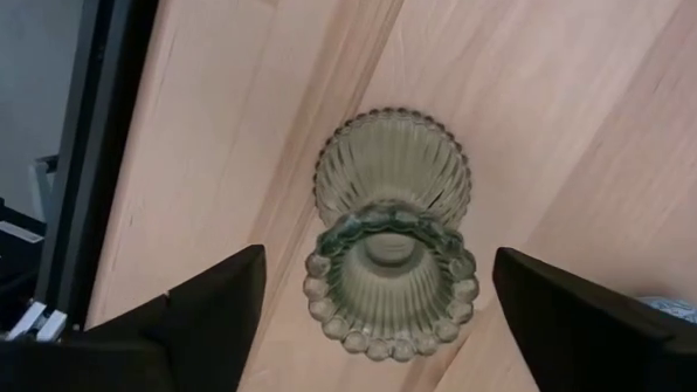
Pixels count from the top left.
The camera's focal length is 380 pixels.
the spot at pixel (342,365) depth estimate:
0.199 m
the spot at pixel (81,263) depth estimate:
0.196 m
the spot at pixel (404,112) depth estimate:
0.158 m
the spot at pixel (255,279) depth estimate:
0.094 m
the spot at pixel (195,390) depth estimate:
0.067 m
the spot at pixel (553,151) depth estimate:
0.158 m
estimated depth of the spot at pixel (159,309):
0.067 m
